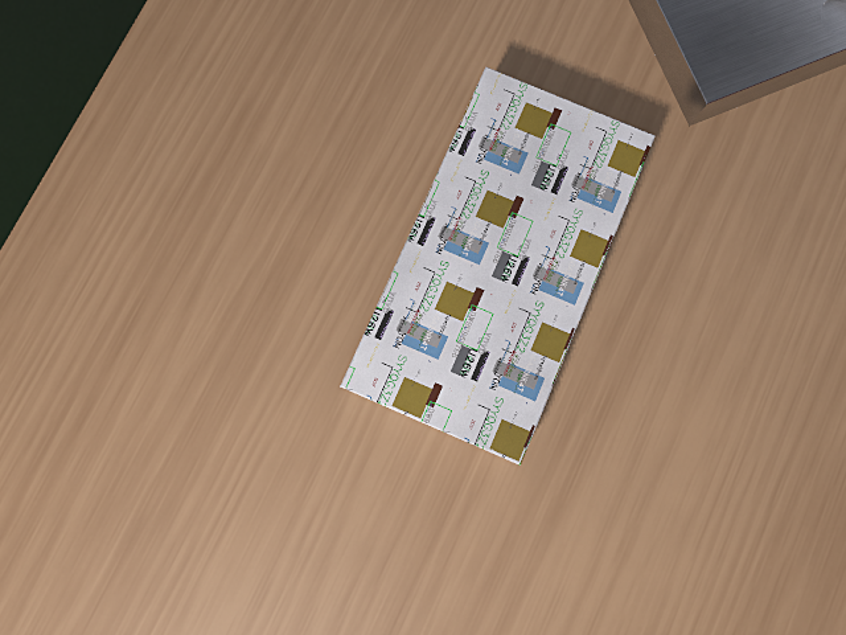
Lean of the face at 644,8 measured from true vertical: 0 degrees
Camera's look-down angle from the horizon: 81 degrees
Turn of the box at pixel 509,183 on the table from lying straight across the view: 66 degrees
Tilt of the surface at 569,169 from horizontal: 0 degrees
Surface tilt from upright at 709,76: 90 degrees
